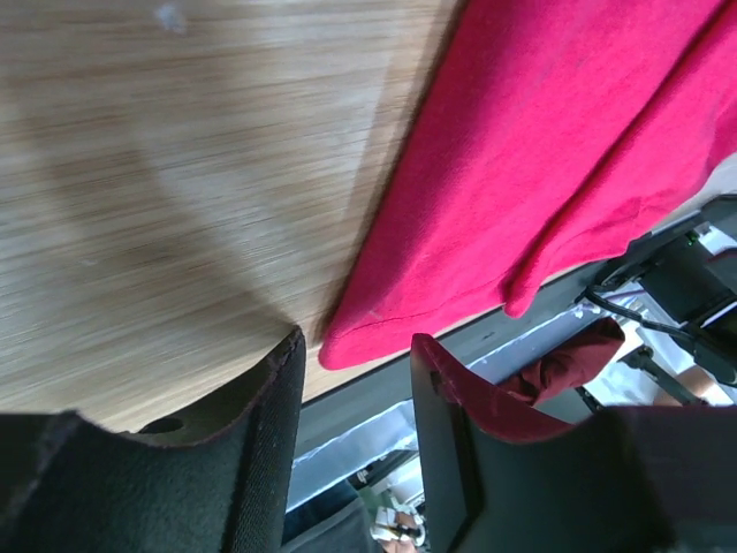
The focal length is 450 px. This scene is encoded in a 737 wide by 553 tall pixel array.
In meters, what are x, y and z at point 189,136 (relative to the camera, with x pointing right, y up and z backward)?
(-0.026, 0.021, -0.066)

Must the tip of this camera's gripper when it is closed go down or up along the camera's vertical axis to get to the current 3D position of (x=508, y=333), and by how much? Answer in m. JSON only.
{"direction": "down", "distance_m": 0.027}

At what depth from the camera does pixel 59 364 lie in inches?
3.70

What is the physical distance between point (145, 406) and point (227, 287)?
5.6 cm

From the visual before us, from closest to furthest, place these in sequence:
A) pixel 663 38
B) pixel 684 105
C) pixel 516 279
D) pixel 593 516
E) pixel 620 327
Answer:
pixel 593 516 → pixel 663 38 → pixel 684 105 → pixel 516 279 → pixel 620 327

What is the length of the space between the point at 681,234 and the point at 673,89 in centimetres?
34.2

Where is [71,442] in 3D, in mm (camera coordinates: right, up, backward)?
(-22, -12, -34)

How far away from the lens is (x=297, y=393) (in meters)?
0.131

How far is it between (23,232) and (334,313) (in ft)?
0.322

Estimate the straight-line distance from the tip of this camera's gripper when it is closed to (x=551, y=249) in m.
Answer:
0.085

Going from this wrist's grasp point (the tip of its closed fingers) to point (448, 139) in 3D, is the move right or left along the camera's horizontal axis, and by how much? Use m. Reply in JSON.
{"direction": "right", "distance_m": 0.019}

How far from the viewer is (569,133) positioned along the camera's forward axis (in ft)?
0.383

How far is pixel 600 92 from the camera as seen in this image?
0.107 metres

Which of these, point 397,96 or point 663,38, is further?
point 663,38

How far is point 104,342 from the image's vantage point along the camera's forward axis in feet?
0.317

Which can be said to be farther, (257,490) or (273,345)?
(273,345)

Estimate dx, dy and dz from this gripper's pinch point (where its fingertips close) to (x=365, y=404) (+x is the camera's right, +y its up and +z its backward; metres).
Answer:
(0.001, -0.065, -0.149)

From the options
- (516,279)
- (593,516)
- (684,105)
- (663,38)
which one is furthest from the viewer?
(516,279)

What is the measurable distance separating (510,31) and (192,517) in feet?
0.281

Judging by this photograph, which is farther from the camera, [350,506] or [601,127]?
[350,506]

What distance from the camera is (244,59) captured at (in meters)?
0.061

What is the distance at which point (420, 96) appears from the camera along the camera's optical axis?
0.282 ft

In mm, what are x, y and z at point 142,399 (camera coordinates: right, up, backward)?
(-65, -34, -128)

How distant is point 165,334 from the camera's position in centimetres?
10.7

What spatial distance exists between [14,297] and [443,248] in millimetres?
103

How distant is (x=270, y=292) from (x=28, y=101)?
0.071 m

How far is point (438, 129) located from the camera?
88 millimetres
